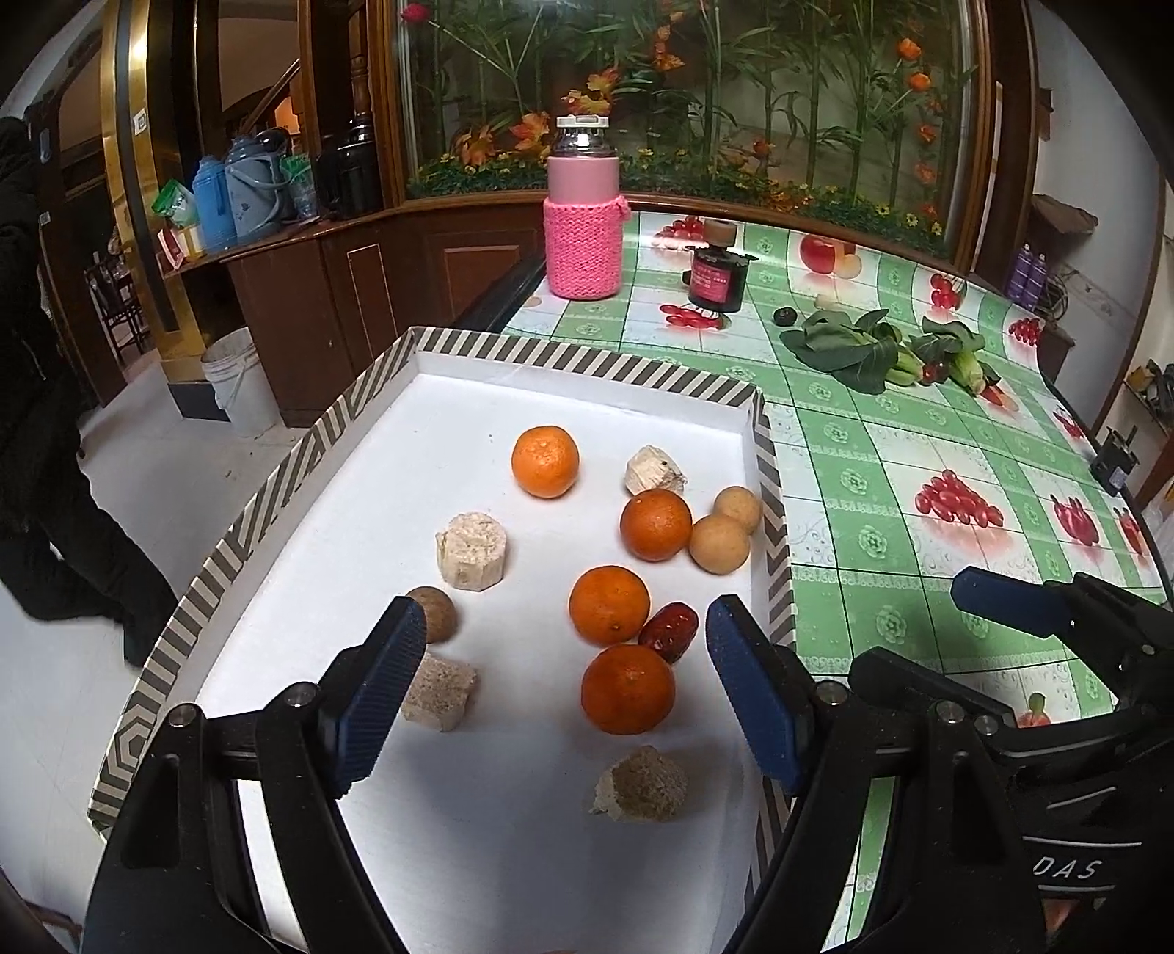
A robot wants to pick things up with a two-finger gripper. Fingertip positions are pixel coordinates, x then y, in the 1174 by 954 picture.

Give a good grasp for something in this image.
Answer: [[417, 570], [532, 547]]

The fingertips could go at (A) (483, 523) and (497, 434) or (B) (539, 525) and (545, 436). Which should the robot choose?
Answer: B

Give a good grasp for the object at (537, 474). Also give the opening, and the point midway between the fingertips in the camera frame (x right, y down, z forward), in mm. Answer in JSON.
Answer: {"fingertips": [[493, 476], [599, 476]], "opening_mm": 53, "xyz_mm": [-10, -2, 223]}

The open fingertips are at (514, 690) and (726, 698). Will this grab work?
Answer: Yes

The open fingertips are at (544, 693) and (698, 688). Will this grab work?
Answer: Yes

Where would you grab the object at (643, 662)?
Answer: [[556, 666], [692, 726]]

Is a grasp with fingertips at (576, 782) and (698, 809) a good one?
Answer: Yes

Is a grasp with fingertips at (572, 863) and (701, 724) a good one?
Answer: Yes

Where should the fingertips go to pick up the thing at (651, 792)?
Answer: [[571, 754], [707, 821]]

